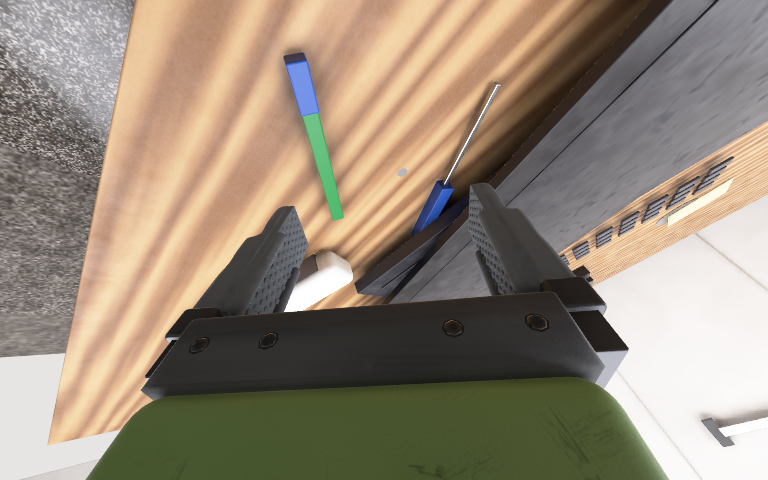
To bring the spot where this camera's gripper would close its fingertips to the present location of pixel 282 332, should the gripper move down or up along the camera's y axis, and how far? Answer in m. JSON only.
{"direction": "down", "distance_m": 0.035}

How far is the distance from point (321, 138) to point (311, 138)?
0.011m

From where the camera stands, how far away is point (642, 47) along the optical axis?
0.912 ft

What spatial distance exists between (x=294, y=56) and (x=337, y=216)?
216mm

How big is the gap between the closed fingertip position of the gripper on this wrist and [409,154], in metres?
0.267

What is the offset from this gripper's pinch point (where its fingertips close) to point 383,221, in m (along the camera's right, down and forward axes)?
(0.000, -0.021, 0.343)

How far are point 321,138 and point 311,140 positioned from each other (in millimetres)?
11

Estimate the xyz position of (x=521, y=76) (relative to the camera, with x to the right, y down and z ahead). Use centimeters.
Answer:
(18.0, -21.4, 35.3)

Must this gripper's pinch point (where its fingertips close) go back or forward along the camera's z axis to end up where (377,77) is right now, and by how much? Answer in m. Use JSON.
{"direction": "forward", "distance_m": 0.140}

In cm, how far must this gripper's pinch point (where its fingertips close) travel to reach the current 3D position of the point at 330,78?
20.5

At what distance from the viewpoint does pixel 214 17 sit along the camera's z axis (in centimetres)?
21.5

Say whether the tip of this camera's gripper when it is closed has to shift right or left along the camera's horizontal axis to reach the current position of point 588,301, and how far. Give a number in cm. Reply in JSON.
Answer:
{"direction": "right", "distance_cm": 5.4}

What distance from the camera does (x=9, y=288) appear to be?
1.210m

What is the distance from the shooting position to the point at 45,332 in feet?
4.936

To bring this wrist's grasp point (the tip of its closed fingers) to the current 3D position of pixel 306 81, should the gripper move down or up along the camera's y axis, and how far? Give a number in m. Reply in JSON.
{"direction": "up", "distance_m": 0.136}

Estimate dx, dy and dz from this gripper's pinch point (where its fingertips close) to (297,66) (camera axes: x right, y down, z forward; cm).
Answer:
(-7.7, -14.3, 8.9)

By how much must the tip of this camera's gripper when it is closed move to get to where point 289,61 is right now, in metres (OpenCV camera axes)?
(-0.084, -0.146, 0.087)

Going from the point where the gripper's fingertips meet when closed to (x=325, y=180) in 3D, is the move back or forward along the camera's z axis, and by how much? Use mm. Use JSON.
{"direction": "forward", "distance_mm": 202}

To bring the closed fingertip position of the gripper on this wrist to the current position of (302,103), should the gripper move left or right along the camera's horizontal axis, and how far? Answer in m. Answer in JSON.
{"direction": "left", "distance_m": 0.081}

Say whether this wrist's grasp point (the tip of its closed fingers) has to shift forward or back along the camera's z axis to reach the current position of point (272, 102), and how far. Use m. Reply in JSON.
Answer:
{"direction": "forward", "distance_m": 0.124}
